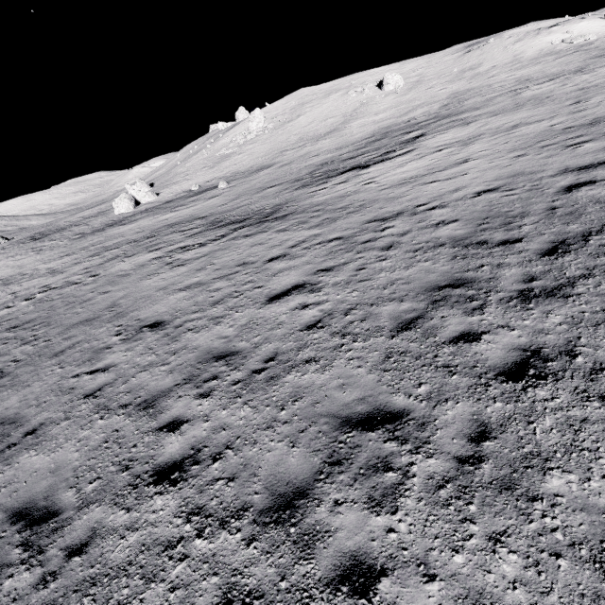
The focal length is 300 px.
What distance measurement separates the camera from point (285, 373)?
618 centimetres

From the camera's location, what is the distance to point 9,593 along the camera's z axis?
13.4 feet

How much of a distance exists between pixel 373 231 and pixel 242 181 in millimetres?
26354

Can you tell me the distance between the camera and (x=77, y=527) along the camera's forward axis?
182 inches

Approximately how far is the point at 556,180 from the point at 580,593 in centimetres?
1215

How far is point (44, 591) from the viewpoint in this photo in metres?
3.97

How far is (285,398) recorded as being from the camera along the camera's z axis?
18.4ft

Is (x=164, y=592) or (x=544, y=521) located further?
(x=164, y=592)

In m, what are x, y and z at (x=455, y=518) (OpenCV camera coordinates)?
(1.70, 2.40, 3.37)

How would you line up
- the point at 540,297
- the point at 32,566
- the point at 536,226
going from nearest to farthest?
1. the point at 32,566
2. the point at 540,297
3. the point at 536,226

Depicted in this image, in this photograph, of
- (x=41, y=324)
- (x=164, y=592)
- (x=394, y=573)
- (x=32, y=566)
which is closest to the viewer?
(x=394, y=573)

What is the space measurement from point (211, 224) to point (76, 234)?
86.2ft

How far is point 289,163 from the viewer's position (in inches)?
1348

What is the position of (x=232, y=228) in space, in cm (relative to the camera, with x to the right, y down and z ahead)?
(-415, -437, 1783)

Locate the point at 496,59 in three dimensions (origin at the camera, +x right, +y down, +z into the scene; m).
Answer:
(27.51, -34.48, 42.84)

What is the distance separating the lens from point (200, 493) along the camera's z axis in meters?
4.49

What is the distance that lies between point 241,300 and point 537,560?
27.4 feet

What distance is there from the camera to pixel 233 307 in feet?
30.8

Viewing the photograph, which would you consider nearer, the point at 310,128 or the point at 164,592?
the point at 164,592

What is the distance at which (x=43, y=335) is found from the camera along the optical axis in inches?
483

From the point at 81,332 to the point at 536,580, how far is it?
533 inches

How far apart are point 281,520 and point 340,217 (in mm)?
12016

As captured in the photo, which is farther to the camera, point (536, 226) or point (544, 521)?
point (536, 226)
